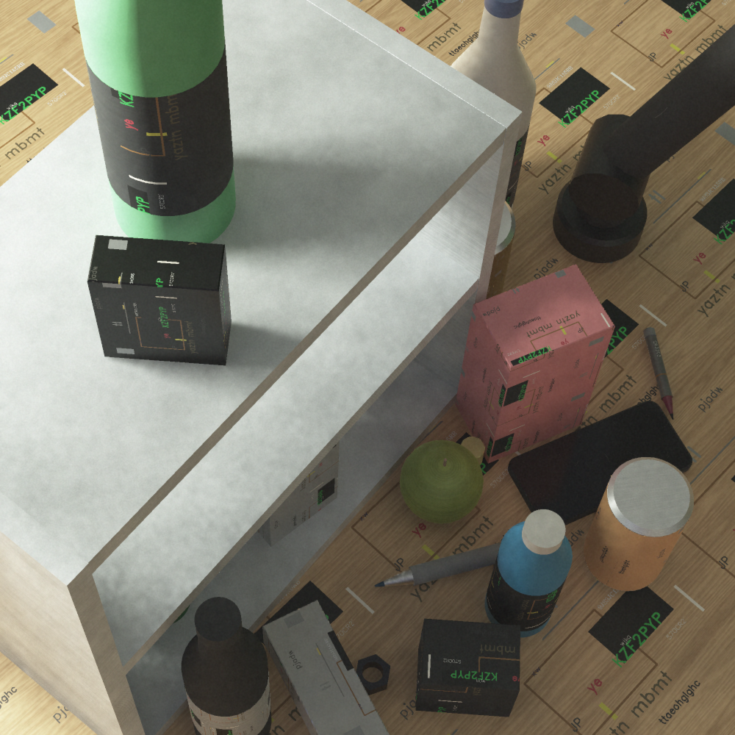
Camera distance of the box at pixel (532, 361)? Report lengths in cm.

117 cm

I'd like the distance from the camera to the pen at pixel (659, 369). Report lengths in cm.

135 cm

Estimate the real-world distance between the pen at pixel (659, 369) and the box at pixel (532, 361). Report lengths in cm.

22 cm

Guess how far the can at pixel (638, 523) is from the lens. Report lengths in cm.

115 cm

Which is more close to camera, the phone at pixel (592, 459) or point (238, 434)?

point (238, 434)

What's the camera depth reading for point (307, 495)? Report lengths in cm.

121 cm

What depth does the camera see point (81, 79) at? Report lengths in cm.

149 cm

